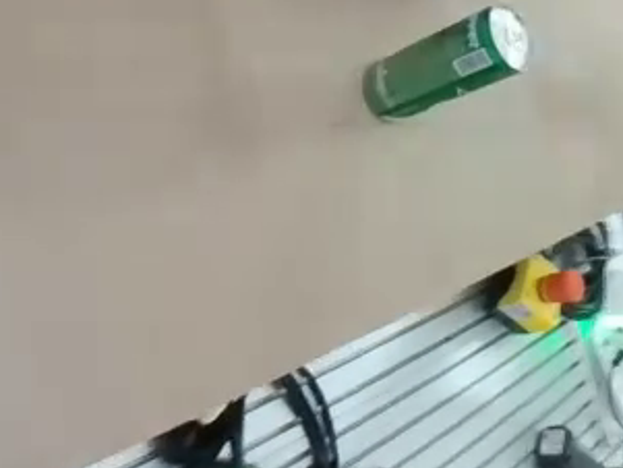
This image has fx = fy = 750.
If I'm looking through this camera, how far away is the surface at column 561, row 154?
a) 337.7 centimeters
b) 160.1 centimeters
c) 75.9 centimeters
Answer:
c) 75.9 centimeters
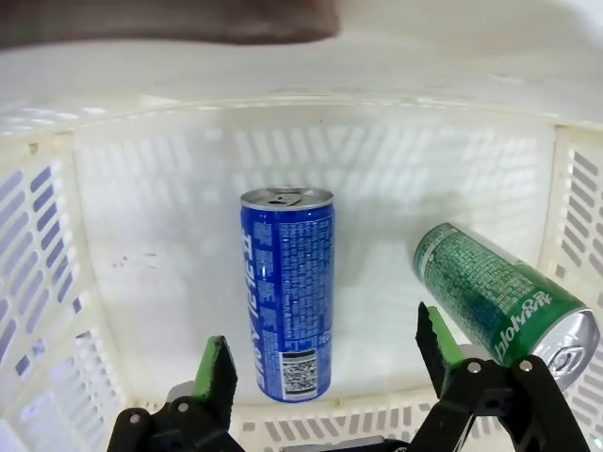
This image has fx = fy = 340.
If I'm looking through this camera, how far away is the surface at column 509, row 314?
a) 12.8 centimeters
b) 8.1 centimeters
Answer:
a) 12.8 centimeters
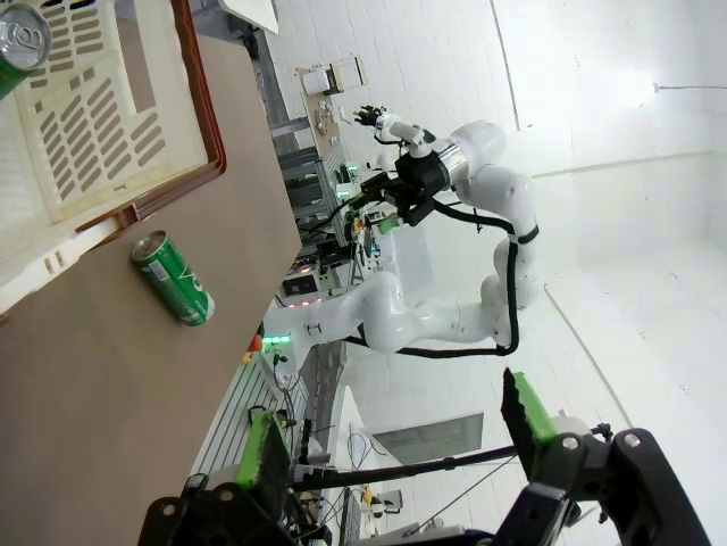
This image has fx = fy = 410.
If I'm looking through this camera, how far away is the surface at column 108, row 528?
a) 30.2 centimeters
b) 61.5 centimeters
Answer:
a) 30.2 centimeters
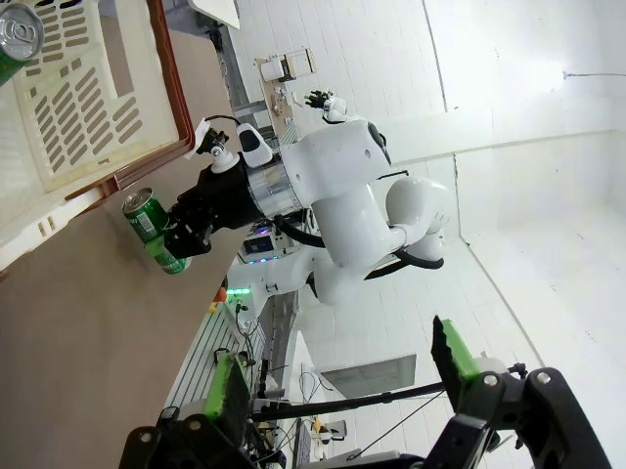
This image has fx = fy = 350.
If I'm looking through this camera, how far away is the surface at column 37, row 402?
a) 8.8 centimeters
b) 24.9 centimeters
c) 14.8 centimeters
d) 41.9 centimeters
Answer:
b) 24.9 centimeters
